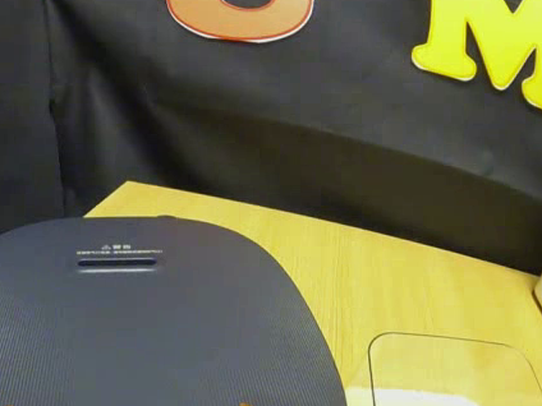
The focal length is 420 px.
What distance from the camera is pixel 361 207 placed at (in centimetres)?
69.2

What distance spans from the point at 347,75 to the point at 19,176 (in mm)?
728

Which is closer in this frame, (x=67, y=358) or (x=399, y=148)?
(x=67, y=358)

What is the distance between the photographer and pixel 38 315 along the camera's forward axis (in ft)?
0.533

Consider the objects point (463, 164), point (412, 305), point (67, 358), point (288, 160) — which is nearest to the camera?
point (67, 358)

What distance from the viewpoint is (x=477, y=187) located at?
23.94 inches

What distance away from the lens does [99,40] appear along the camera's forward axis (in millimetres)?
695

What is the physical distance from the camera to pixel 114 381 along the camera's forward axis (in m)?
0.144

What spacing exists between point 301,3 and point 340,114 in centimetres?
22.6

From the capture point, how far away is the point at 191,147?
0.714 metres

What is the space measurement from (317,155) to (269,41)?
9.02 inches

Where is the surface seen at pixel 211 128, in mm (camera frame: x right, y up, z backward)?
(-97, 148, -692)

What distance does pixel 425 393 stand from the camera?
368 millimetres

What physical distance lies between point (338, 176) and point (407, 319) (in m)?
0.291

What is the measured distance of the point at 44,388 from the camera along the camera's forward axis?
129 mm

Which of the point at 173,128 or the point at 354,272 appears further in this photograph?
the point at 173,128

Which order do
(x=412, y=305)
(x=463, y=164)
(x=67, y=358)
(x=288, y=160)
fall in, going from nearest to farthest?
1. (x=67, y=358)
2. (x=412, y=305)
3. (x=463, y=164)
4. (x=288, y=160)

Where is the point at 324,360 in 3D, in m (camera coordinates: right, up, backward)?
(0.031, -0.085, -0.186)

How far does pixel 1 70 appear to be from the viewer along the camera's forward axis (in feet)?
2.243

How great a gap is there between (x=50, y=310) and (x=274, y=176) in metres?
0.558

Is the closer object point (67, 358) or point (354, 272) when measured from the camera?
point (67, 358)

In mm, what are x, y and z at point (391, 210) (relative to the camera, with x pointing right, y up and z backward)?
(210, -8, -679)

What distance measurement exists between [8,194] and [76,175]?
170mm
